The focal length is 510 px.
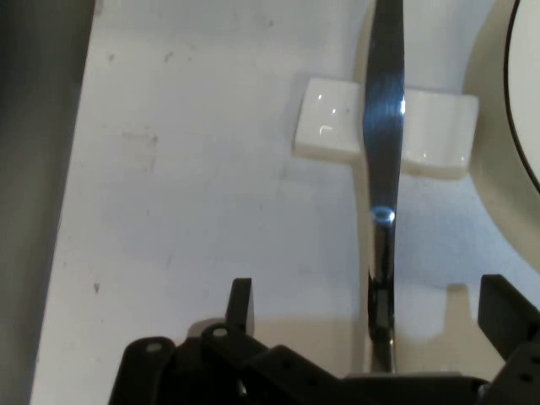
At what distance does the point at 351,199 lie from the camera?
0.767 feet

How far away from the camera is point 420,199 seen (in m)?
0.227

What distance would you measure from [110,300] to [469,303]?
16.5 centimetres

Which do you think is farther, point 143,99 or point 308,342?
point 143,99

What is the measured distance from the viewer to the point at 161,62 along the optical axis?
265mm

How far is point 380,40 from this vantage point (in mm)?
236

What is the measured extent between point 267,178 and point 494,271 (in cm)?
10.7

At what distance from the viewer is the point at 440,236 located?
0.223 m

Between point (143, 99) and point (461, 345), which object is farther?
point (143, 99)

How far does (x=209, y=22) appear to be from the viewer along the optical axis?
26.3 centimetres

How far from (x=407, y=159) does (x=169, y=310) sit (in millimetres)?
129

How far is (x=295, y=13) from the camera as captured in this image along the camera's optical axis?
254 mm

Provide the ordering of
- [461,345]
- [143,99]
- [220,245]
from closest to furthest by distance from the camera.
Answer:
[461,345] < [220,245] < [143,99]

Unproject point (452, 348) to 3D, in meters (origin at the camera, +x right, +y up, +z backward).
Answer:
(0.076, -0.061, -0.215)

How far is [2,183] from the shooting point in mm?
318

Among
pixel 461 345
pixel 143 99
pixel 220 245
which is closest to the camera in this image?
pixel 461 345

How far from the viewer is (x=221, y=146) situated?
251 millimetres

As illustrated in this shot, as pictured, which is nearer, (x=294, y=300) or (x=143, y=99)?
(x=294, y=300)

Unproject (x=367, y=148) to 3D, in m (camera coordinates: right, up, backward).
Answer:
(0.042, 0.024, -0.223)

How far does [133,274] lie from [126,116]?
81 mm

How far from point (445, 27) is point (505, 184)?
78mm

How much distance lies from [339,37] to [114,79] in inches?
4.64

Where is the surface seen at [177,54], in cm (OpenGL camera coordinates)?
(-4.8, 7.6, -26.4)
